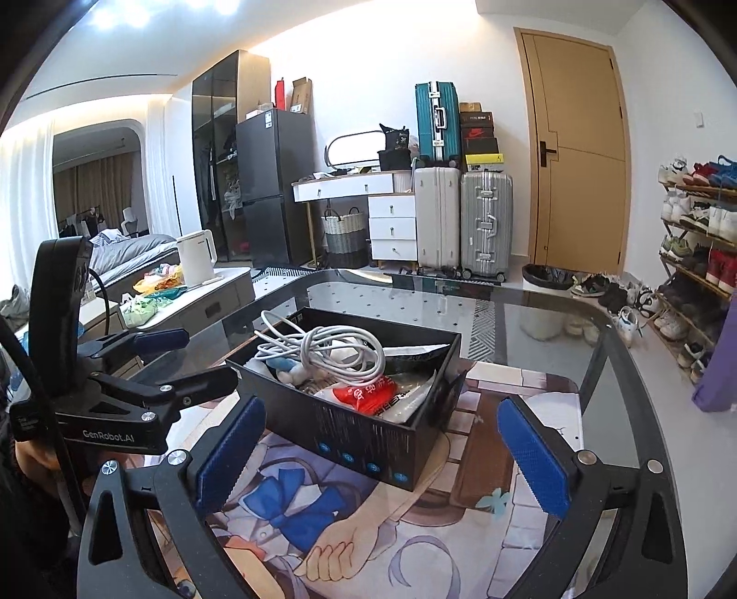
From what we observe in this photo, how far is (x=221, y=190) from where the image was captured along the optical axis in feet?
7.664

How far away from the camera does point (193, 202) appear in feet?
8.013

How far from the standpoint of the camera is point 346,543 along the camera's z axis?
0.144 metres

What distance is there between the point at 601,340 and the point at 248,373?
47.5 cm

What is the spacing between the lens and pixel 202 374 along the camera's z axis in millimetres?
135

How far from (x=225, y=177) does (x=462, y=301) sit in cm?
284.4

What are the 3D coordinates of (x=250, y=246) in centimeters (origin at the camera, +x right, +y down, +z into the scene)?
(-124.2, -68.4, 239.7)

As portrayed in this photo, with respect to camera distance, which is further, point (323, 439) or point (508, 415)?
point (323, 439)

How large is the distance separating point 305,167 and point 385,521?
2.609 meters

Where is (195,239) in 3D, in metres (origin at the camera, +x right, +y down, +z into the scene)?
(-0.776, -0.333, 0.955)

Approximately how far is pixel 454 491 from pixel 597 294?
186.3 centimetres

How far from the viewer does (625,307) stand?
3.382ft

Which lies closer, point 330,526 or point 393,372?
point 330,526

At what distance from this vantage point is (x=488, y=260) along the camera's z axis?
1755 mm

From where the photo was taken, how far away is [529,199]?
6.172 feet

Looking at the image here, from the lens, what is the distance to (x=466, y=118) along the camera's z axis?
153.5 centimetres

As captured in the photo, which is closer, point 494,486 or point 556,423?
point 494,486

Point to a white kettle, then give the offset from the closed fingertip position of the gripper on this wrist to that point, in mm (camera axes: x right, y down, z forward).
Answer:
(198, 256), offset (-773, -302, 858)
